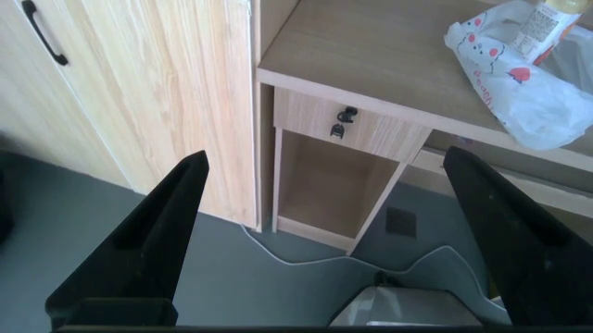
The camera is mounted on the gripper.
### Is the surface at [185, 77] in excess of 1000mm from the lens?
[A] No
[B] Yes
A

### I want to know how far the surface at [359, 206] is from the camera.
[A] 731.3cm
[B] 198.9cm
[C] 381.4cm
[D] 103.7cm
D

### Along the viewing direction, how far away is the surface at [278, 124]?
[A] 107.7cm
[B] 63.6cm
B

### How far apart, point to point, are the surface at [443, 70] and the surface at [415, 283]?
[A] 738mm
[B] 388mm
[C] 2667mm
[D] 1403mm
A

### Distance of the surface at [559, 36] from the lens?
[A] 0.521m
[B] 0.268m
A

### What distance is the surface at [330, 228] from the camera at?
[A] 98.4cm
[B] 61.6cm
A

